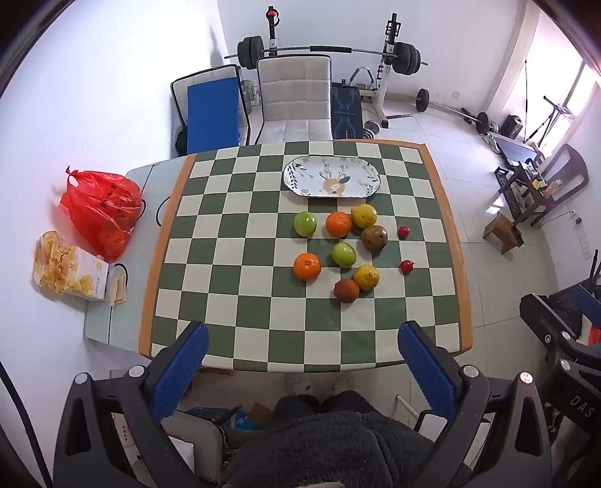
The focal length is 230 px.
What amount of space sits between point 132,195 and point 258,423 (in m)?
1.145

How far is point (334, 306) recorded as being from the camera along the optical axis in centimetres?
50.6

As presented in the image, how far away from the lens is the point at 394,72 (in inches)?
66.33

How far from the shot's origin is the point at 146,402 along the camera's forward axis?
54 millimetres

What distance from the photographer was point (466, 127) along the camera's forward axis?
1875mm

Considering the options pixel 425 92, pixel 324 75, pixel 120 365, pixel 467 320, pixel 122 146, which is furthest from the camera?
pixel 425 92

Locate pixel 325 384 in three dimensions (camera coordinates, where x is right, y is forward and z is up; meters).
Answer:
(0.119, 1.047, -0.669)

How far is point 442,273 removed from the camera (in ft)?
1.717

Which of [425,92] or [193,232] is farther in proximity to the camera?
[425,92]

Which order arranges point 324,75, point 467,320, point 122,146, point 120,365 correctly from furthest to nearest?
1. point 324,75
2. point 122,146
3. point 120,365
4. point 467,320

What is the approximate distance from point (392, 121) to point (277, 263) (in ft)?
6.721

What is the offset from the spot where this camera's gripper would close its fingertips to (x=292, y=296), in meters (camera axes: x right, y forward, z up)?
(-0.023, 0.388, -0.062)

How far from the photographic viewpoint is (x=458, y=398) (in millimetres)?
57

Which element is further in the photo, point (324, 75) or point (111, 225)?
point (324, 75)

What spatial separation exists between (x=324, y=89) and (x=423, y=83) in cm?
166.8

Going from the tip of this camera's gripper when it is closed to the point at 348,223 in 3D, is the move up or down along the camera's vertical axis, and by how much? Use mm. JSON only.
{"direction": "up", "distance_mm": 109}

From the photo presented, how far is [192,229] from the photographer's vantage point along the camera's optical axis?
1.953ft

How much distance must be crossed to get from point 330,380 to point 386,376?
308mm

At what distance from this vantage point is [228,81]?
90.4 cm

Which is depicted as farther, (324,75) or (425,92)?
(425,92)

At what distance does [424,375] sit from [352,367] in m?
0.426

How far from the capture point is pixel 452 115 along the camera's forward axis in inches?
77.27

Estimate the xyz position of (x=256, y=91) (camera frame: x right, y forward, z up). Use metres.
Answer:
(-0.463, 1.867, 1.638)

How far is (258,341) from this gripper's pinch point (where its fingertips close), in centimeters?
39.8

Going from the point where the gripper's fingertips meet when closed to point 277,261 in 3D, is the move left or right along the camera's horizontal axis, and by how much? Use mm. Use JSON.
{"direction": "left", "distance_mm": 61}

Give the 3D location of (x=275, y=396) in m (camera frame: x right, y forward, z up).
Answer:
(-0.139, 1.026, -0.742)

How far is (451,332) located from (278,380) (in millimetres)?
903
